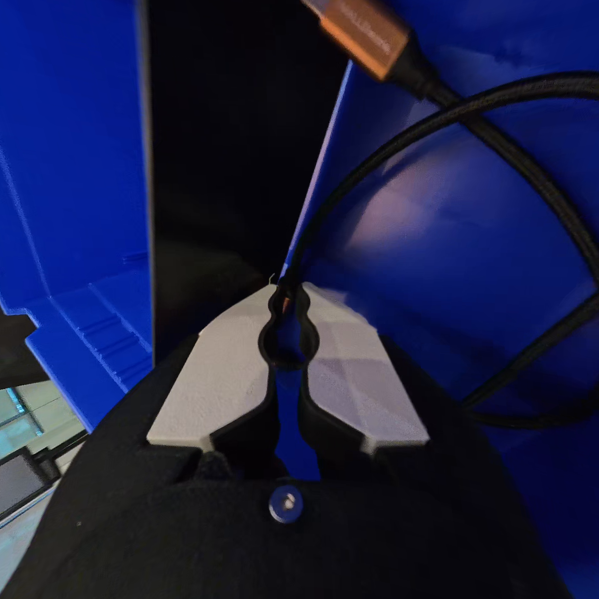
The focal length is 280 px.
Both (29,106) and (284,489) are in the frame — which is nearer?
(284,489)

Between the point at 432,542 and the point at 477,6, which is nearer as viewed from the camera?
the point at 432,542

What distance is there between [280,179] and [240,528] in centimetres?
10.4

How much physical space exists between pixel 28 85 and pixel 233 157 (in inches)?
5.48

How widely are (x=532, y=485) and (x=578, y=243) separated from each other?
86mm

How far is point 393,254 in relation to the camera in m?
0.119

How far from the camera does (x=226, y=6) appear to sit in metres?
0.060

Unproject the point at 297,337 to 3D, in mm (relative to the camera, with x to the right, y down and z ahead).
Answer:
(-2, 23, 169)

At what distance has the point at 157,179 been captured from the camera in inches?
2.68

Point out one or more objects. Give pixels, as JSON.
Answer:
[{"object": "black braided USB cable", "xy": [361, 174]}]

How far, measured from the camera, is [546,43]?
7.6 cm

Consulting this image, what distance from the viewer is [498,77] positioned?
83 millimetres

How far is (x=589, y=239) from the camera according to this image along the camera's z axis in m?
0.082

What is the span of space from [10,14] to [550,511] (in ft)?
0.931

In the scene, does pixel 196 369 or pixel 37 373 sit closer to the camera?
pixel 196 369

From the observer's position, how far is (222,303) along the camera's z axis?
124mm

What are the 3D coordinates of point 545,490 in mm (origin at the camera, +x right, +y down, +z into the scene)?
(85, 66, 98)

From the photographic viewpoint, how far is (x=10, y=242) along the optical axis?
0.535ft
